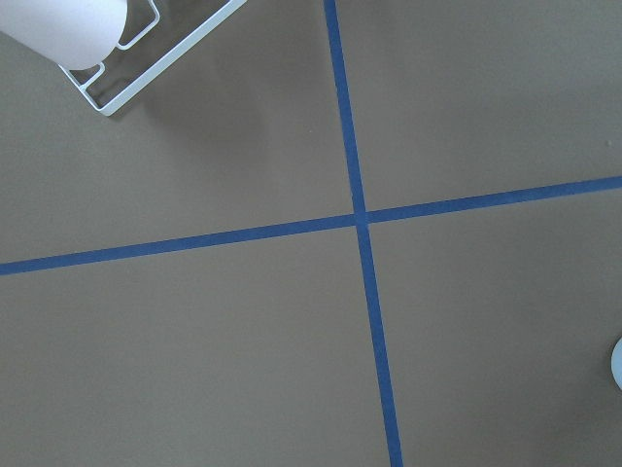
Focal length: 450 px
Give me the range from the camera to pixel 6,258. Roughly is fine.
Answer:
Approximately 39 cm
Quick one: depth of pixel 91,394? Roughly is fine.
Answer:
Approximately 38 cm
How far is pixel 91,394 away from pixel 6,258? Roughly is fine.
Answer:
Approximately 14 cm
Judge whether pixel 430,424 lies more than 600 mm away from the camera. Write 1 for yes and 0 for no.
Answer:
0
